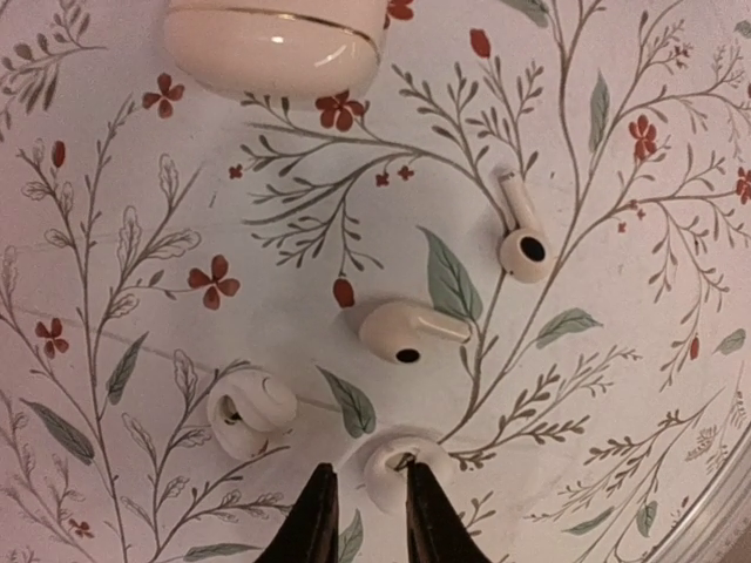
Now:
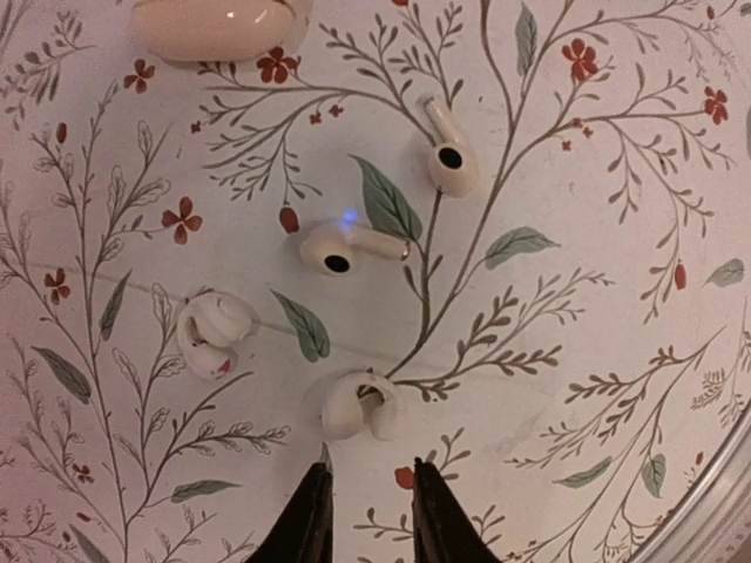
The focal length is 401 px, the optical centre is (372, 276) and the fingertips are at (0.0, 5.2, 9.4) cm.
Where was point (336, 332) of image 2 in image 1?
[383, 409]
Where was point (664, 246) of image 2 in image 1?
[686, 322]
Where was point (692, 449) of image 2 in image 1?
[680, 495]
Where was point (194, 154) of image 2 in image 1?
[232, 204]
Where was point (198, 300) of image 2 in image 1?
[236, 378]
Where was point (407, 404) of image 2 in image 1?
[445, 472]
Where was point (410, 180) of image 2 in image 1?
[477, 258]
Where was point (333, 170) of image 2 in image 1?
[398, 242]
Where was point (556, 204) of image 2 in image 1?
[605, 285]
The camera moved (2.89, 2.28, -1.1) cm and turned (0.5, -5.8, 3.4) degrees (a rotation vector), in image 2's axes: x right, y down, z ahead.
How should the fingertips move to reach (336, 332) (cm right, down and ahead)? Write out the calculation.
In image 1: (383, 409)
Lens distortion: small
With the camera's turn undone = (383, 409) rotated by (-0.5, 5.8, -3.4) degrees = (432, 412)
Disparity in x = 432 - 336 = 96 px
Pixels from centre = 432 - 372 = 60 px
Depth = (focal length · move right - pixels from centre · move ahead) / disparity = (401 · 2.89 - 60 · (-1.1)) / 96 = (1158.89 - (-66)) / 96 = 1224.89 / 96 = 12.8 cm
Right of the camera = (x - centre x) · depth / focal length = (336 - 372) · 12.8 / 401 = -1.1 cm
Down from the camera = (y - centre y) · depth / focal length = (332 - 276) · 12.8 / 401 = 1.8 cm
Offset = (right, down, depth) - fingertips = (-1.1, 1.8, 12.8) - (0.0, 5.2, 9.4) = (-1.1, -3.4, 3.4) cm
Would closing now pinch that exact spot? no
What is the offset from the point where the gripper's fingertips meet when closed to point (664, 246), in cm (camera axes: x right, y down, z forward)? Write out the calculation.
In image 1: (686, 322)
Lens distortion: too large to triangulate
Depth by eye ≈ 12.4 cm
Right of the camera ≈ 11.1 cm
Down from the camera ≈ -1.1 cm
Offset = (right, down, depth) - fingertips = (11.1, -1.1, 12.4) - (0.0, 5.2, 9.4) = (11.1, -6.3, 3.0) cm
Would closing now pinch that exact spot? no
